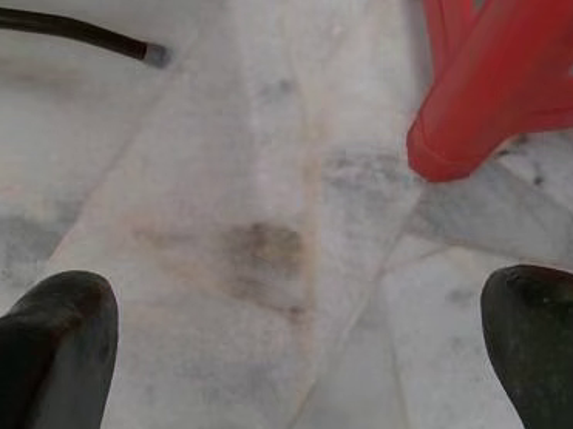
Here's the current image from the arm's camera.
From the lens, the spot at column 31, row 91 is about 73.6 centimetres away.
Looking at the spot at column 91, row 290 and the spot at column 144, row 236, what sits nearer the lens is the spot at column 91, row 290.
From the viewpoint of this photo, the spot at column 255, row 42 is 75.7 centimetres away.
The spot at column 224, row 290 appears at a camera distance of 67.6 centimetres.
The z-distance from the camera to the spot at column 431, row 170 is 69.6 centimetres.
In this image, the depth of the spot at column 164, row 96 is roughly 73.5 centimetres.
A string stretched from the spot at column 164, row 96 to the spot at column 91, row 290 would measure 67.4 centimetres.
